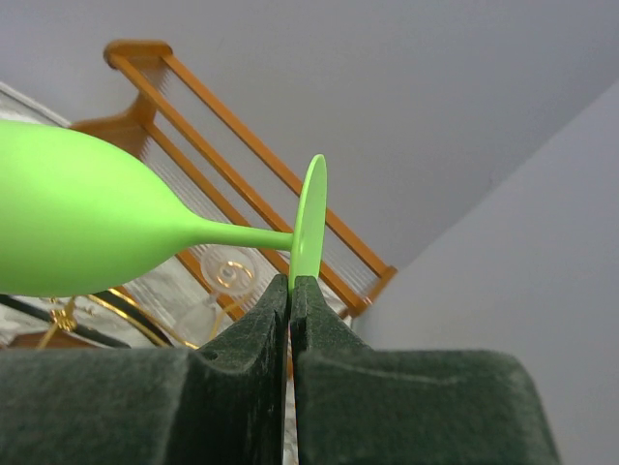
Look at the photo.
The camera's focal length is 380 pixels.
- How much distance separates the camera from pixel x=346, y=56? Use inches. Number only.
= 23.7
- Find the distance between pixel x=244, y=83 and pixel x=79, y=400. Use inches. Number only.
= 27.4
- If I'm looking through this camera, how far away is pixel x=392, y=220? Use inches. Number only.
= 30.6
- Pixel x=2, y=100 further away than pixel x=284, y=271?
= yes
- I need to know: is pixel x=244, y=83 over 50 inches from the camera?
= no
- How far is pixel x=79, y=400 from me, looking through this camera? Use inches. Number only.
= 1.2
- Estimate, in the real 3D scene, the distance from pixel x=284, y=271 to pixel x=346, y=56. Use inches. Number only.
= 14.0
